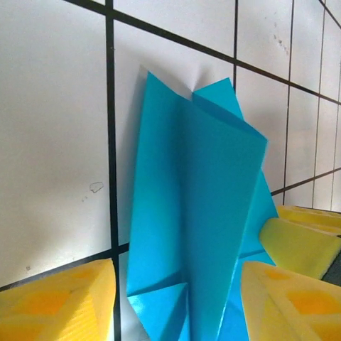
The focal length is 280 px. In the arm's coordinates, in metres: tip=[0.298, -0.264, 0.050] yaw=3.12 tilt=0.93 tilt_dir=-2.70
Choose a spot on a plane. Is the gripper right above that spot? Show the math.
Plane: at (188, 198)
Going straight down, the gripper lands at: (103, 246)
Offset right in the picture: about 0.040 m
Offset up in the picture: about 0.017 m
Picture right, in the arm's axes = (cos(yaw), sin(yaw)) = (cos(3.12), sin(3.12)) = (-1.000, 0.022)
Picture up, in the arm's axes = (-sin(yaw), cos(yaw)) = (-0.022, -1.000)
Move = offset right * picture right + offset up * picture up = 0.040 * (-1.000, 0.022) + 0.017 * (-0.022, -1.000) = (-0.040, -0.016) m
Goal = tip + move = (0.298, -0.264) + (-0.040, -0.016) = (0.258, -0.280) m
Distance to move = sqrt((-0.040)^2 + (-0.016)^2) = 0.043 m
Lined up (within 0.02 m)? 0.043 >= 0.02, so no
